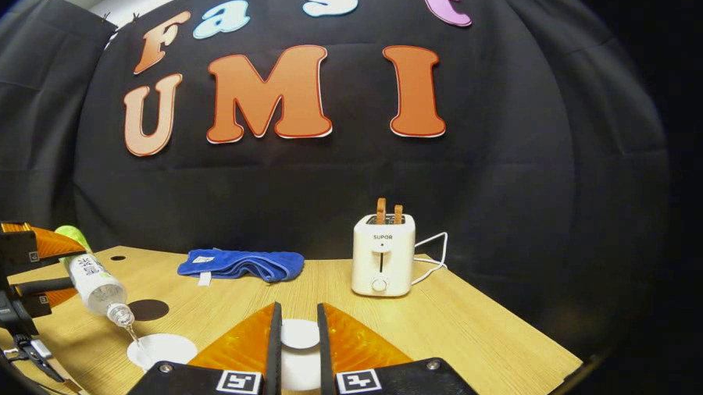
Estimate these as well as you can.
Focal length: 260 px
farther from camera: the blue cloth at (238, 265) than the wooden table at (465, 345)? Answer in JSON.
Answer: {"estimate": true}
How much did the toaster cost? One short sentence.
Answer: The photo doesn't show what the toaster cost.
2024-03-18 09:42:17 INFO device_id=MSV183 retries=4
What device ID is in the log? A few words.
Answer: The device ID is MSV183.
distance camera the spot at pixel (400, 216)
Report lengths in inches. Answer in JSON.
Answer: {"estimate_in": 19.3}
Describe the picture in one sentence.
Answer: Orange-fingered grippers are at work over a wooden table with a white toaster, a folded blue cloth and a clear bottle, in front of a black backdrop with colourful letters.
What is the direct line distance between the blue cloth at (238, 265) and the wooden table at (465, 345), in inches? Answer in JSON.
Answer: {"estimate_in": 20.9}
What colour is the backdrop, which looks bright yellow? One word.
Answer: Black
